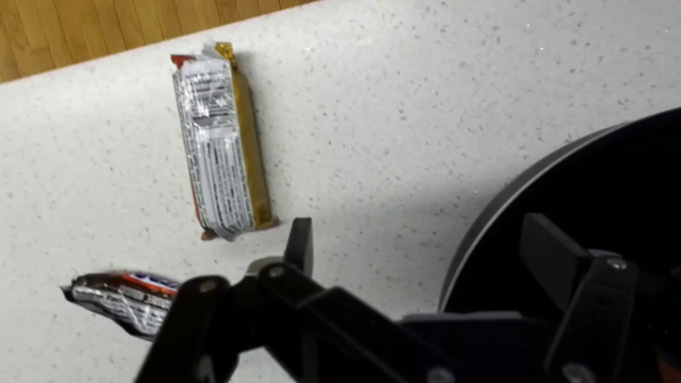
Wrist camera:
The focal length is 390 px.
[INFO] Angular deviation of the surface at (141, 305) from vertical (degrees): 50
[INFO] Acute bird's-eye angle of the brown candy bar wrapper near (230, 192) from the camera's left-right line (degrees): 84
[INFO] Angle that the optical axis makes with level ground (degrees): 78
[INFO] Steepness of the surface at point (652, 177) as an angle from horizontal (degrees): 5
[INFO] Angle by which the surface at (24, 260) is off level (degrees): 0
